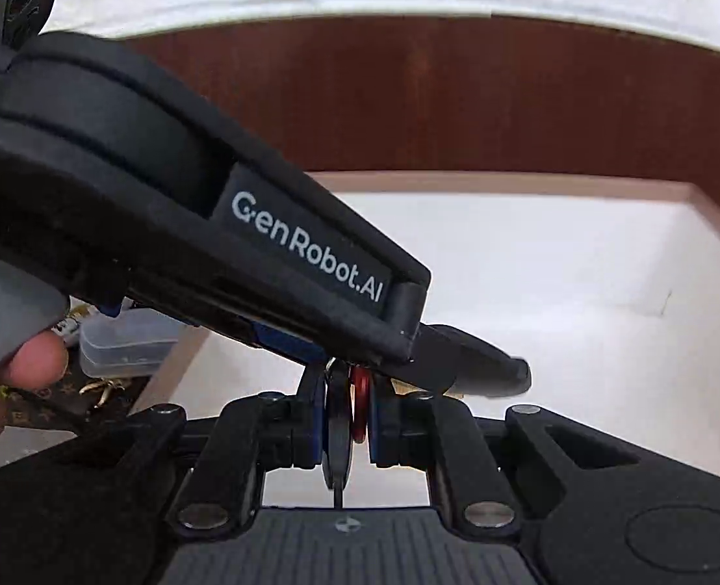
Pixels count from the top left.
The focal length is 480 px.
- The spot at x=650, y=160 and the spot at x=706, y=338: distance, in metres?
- The distance is about 0.152 metres.
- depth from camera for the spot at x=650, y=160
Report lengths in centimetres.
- Approximately 32.2 centimetres.
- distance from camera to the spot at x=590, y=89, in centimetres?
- Looks like 30.7 centimetres.
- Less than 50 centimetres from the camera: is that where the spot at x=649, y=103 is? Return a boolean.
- True
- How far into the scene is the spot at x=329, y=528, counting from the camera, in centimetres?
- Its depth is about 5.8 centimetres.
